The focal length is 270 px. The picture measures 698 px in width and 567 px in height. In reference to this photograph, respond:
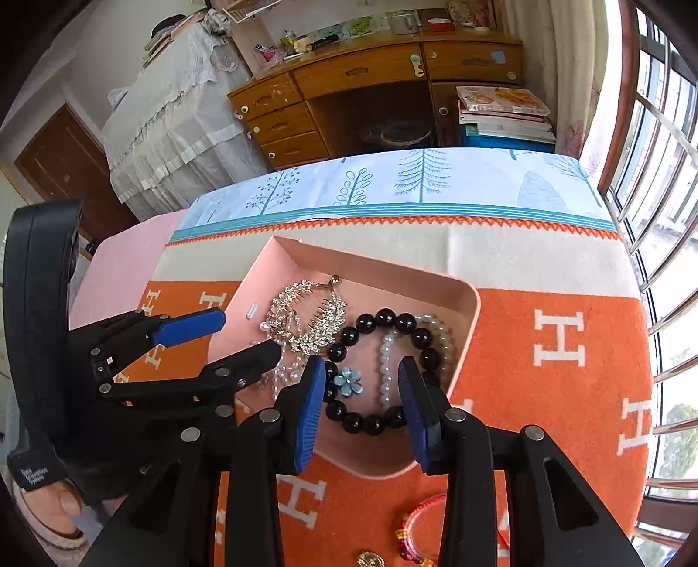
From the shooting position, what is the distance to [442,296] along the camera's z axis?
0.590 ft

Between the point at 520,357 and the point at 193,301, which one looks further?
the point at 193,301

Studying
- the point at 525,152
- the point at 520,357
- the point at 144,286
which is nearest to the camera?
the point at 520,357

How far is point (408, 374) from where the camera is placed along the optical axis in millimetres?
104

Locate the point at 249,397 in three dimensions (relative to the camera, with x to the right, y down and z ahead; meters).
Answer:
(-0.095, 0.084, 0.204)

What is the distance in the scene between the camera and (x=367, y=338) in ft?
0.66

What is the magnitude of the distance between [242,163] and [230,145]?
12.3cm

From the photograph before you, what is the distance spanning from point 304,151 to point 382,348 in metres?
1.21

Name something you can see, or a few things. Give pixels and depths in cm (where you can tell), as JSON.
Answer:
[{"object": "blanket", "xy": [559, 375], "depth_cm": 14.6}, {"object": "black bead bracelet", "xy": [384, 321]}, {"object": "pink bangle", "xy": [425, 530]}, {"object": "white pearl bracelet", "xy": [386, 371]}, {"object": "comb", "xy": [308, 321], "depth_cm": 22.5}]

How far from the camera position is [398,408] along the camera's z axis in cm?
15.7

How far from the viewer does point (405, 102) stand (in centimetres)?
94.2

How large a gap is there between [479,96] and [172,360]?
88.8 centimetres

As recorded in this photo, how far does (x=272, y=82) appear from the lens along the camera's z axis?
0.78 metres

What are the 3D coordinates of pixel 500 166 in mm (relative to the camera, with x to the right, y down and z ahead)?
(162, -153, 252)

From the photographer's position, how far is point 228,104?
3.054 feet

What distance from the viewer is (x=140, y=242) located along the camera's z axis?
2.506 feet

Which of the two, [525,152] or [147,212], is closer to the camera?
[525,152]

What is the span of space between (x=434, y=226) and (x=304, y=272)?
13.0 cm
